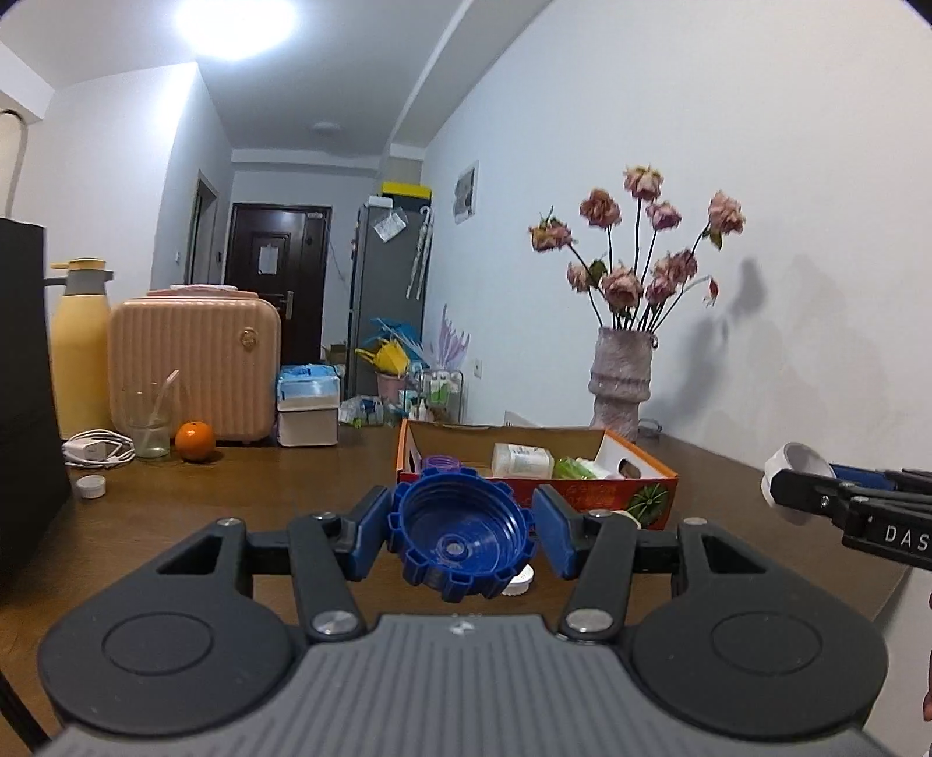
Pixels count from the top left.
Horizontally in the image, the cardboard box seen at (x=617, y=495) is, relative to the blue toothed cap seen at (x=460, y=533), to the right.
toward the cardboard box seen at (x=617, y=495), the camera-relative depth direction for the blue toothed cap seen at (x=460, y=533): farther
